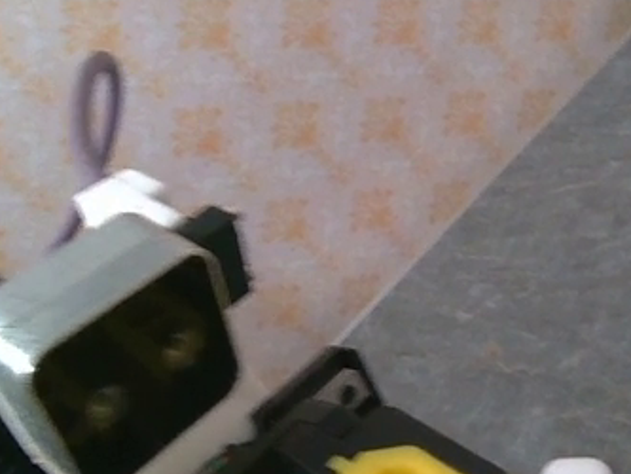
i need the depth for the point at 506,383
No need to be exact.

21 in.

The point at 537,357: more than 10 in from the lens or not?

Yes.

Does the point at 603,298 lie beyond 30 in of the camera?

No.

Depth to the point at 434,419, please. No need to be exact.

22 in.

